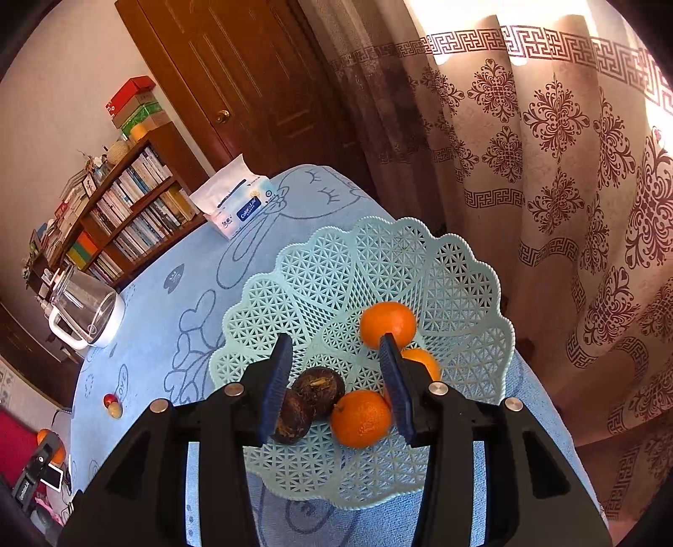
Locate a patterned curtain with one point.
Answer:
[568,168]

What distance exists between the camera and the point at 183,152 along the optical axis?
3.451ft

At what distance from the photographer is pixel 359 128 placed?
0.95 m

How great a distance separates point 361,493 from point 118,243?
183.2cm

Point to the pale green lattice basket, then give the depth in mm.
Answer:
(463,269), 167 mm

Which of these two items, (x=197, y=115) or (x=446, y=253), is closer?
(x=446, y=253)

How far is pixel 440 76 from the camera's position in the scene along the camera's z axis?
395 mm

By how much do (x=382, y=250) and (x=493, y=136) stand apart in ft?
1.58

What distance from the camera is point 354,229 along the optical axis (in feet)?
0.75

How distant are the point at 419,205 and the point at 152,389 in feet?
3.38

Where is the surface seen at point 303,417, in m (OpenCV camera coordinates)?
(-0.019, 0.092, 0.150)

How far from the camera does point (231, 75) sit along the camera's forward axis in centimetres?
89.6

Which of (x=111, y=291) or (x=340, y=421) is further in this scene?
(x=111, y=291)

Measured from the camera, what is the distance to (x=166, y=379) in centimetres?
27.2

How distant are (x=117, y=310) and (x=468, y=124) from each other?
896 millimetres

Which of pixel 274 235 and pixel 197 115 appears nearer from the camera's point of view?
pixel 274 235

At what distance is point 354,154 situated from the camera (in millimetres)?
1256

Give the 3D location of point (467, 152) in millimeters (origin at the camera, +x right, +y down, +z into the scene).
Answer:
(311, -284, 493)

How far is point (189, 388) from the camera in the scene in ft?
0.81
